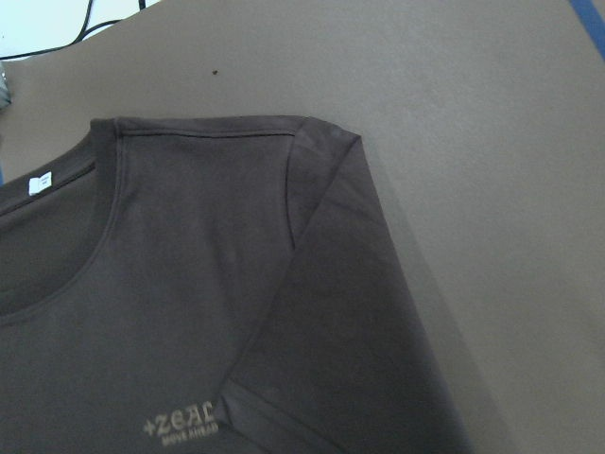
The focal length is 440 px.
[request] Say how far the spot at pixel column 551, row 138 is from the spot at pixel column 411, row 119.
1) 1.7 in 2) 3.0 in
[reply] 2)
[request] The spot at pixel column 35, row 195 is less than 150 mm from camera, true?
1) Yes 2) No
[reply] 2)
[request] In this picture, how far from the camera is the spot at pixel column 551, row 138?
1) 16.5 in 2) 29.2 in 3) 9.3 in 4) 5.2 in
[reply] 3)
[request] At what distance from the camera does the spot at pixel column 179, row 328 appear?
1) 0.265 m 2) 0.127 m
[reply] 1)
